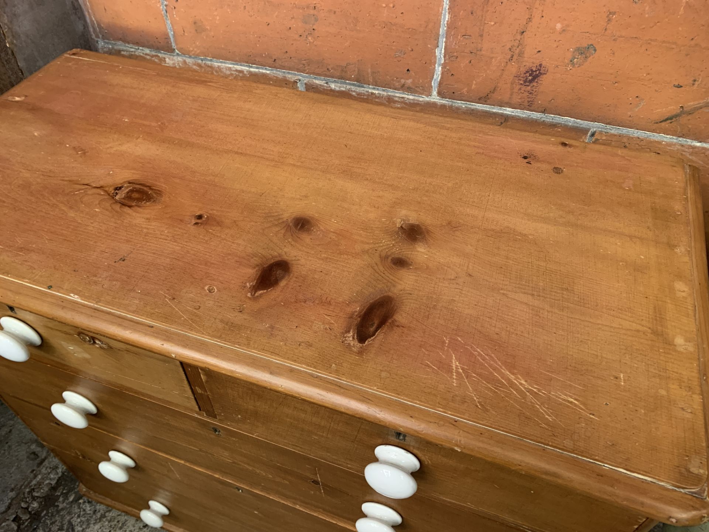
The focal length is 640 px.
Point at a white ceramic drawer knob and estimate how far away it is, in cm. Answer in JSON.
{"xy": [393, 472], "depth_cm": 62.6}
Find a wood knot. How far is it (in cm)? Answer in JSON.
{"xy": [136, 194], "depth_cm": 74.5}
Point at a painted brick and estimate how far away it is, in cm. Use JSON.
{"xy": [458, 112], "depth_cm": 92.7}
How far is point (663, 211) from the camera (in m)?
0.73
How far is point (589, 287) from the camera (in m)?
0.65
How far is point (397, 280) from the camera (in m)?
0.66
